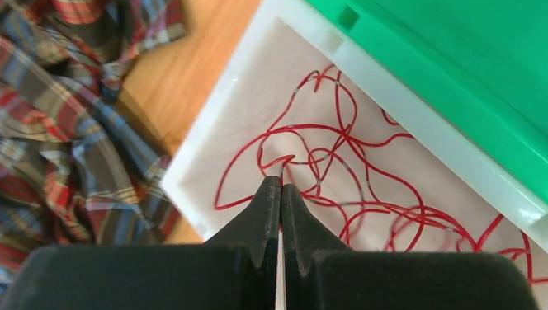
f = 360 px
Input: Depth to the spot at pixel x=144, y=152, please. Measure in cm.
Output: 28.9 cm.
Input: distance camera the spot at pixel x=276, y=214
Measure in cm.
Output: 10.6 cm.
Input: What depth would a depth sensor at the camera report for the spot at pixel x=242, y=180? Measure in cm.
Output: 20.4 cm.
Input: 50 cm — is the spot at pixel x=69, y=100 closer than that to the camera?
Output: Yes.
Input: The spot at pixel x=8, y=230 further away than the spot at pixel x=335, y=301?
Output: Yes.
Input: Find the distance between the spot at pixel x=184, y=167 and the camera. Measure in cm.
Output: 18.2 cm.
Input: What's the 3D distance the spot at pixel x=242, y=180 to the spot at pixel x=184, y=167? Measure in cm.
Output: 3.6 cm.
